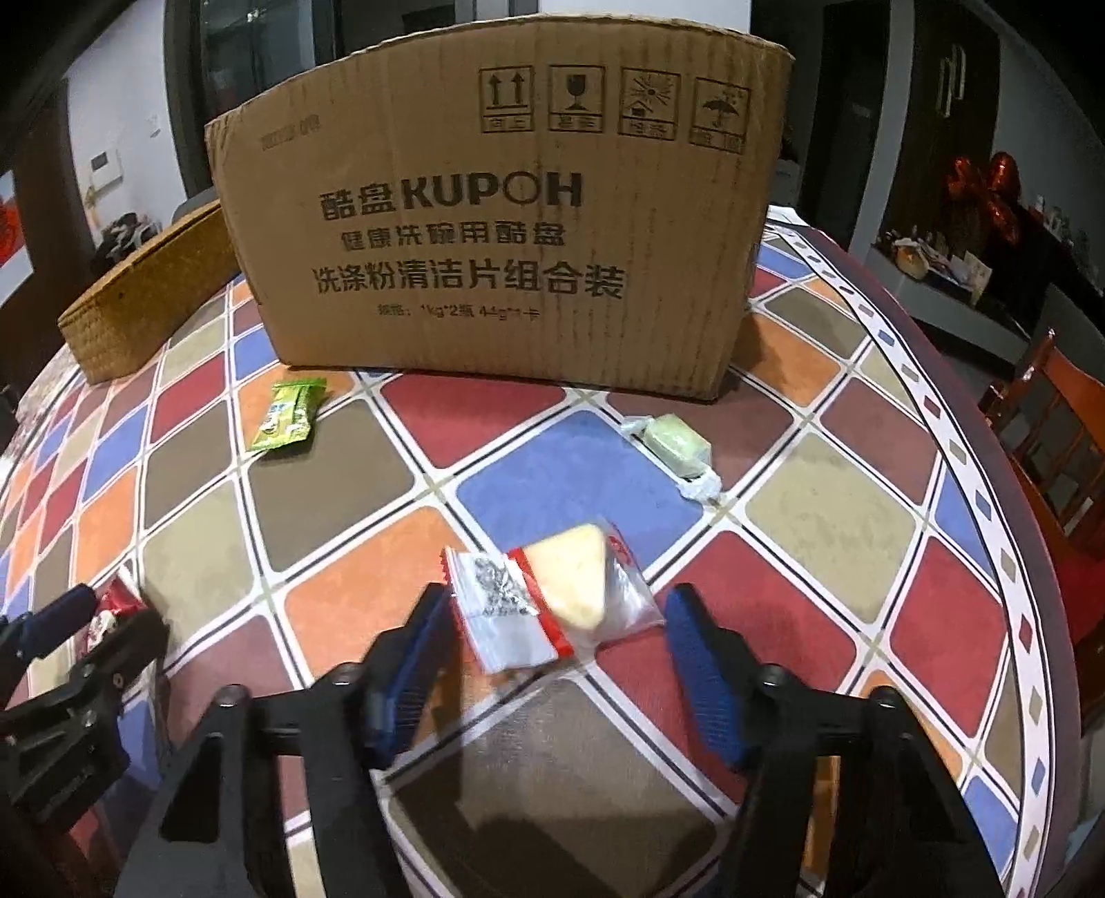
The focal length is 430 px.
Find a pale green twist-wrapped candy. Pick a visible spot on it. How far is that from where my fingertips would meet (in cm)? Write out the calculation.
Where the fingertips would meet: at (562, 593), depth ≈ 12.9 cm
Pale green twist-wrapped candy: at (681, 447), depth ≈ 15.1 cm
Ahead = object depth − fingertip depth = 15.1 − 12.9 = 2.2 cm
Right of the fingertips ≈ 4.3 cm
Down from the fingertips ≈ -4.7 cm
Straight-line distance = √(ahead² + right² + down²) = √(2.2² + 4.3² + (-4.7)²) = 6.7 cm
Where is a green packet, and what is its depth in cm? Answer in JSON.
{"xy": [297, 400], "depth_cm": 16.6}
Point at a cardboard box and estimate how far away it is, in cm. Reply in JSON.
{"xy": [535, 195], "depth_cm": 11.7}
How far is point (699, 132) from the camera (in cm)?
9.0
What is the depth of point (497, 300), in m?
0.15
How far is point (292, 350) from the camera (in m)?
0.19
